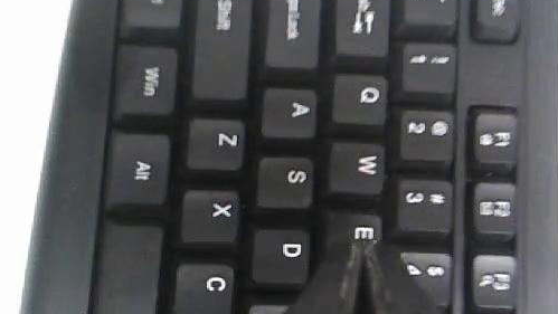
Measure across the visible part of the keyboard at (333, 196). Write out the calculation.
True span ≈ 14.0 cm
Endpoints: (40, 196), (556, 196)
Span in pixels = 556 - 40 = 516 px
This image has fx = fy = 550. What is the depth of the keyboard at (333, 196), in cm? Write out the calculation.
Depth = focal length · true span / span in pixels = 550 · 14.0 / 516 = 14.9 cm
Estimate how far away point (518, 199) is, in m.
0.151
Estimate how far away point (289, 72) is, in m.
0.151
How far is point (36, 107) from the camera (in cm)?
15.9
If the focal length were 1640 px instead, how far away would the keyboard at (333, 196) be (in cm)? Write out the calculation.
Depth = focal length · true span / span in pixels = 1640 · 14.0 / 516 = 44.5 cm
